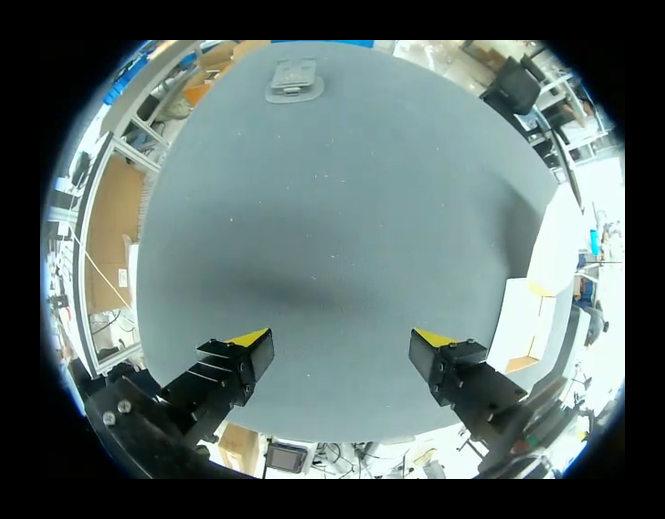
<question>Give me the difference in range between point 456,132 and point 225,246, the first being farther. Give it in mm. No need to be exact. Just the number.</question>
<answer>39</answer>
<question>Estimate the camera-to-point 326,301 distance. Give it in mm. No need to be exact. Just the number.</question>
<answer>187</answer>
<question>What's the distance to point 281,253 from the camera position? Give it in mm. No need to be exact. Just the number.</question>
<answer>181</answer>
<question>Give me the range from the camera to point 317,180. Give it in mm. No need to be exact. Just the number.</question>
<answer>185</answer>
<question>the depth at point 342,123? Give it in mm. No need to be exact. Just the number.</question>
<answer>189</answer>
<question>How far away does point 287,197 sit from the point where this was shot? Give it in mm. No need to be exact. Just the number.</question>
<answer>182</answer>
